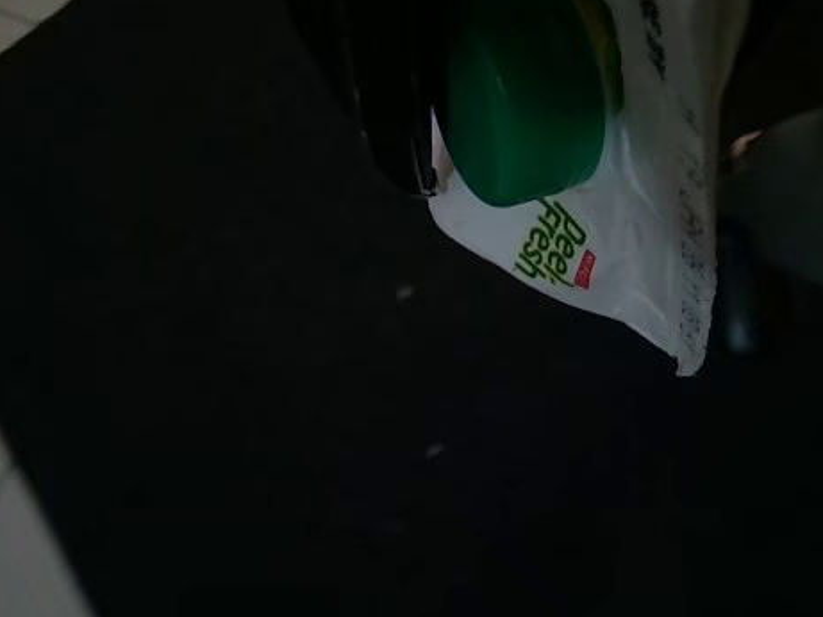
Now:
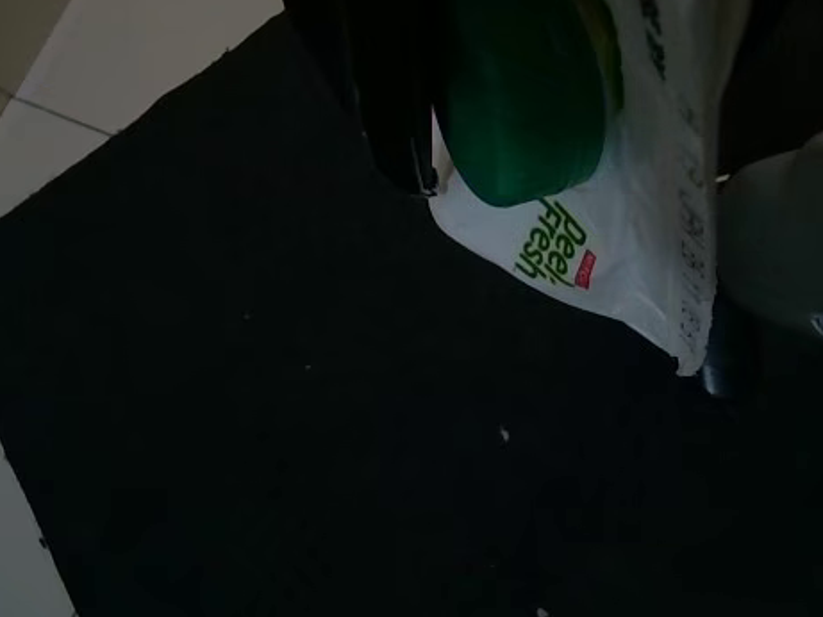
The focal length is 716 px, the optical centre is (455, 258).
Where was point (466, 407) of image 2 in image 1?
[307, 255]
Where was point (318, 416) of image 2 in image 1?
[163, 269]
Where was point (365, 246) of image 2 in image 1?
[212, 104]
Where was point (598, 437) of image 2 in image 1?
[432, 280]
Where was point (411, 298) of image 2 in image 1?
[256, 153]
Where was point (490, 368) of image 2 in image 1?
[331, 217]
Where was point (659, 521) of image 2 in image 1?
[486, 356]
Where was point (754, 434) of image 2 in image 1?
hidden
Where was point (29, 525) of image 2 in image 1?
out of view
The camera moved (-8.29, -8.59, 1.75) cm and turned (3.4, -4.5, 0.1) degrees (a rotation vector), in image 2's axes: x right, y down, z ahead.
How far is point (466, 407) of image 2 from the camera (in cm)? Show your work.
Same point in image 1: (307, 255)
Lens distortion: small
Without the rotation = (307, 255) rotated by (-3.4, 4.5, -0.1) degrees = (365, 298)
Parallax in y = 298 - 407 = -109 px
Pixels from centre = 298 - 258 = 40 px
Depth = (focal length * move down - pixels from centre * move ahead) / parallax = (716 * (-8.59) - 40 * 1.75) / (-109) = (-6150.44 - 70) / (-109) = -6220.44 / (-109) = 57.1 cm
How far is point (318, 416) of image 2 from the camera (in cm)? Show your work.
Same point in image 1: (163, 269)
Lens distortion: small
Without the rotation = (163, 269) rotated by (-3.4, 4.5, -0.1) degrees = (226, 311)
Parallax in y = 311 - 416 = -105 px
Pixels from centre = 311 - 258 = 53 px
Depth = (focal length * move down - pixels from centre * move ahead) / parallax = (716 * (-8.59) - 53 * 1.75) / (-105) = (-6150.44 - 92.75) / (-105) = -6243.19 / (-105) = 59.5 cm
